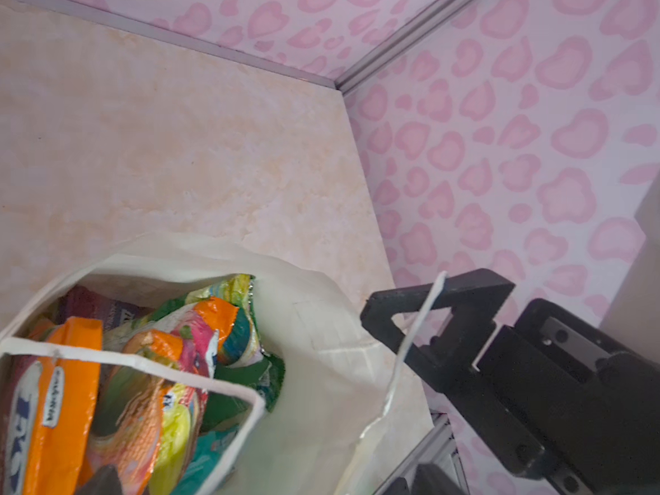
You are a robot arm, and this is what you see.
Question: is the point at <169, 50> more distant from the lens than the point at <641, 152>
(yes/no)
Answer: No

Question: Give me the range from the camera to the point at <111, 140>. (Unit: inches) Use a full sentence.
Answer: Along the camera's viewing axis, the point at <111, 140> is 16.5 in out.

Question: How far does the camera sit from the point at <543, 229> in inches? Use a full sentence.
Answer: In this image, the depth of the point at <543, 229> is roughly 29.2 in.

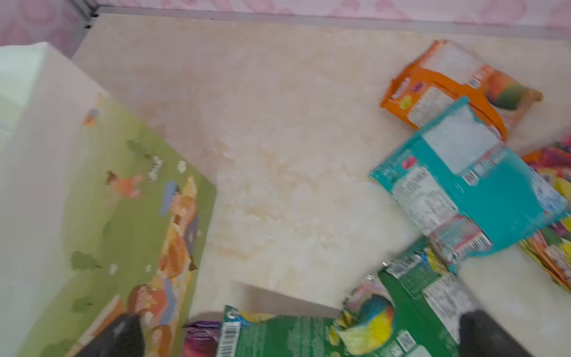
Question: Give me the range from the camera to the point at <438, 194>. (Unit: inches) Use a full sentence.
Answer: Along the camera's viewing axis, the point at <438, 194> is 14.9 in out.

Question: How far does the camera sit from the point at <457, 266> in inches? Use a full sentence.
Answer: In this image, the depth of the point at <457, 266> is roughly 14.8 in.

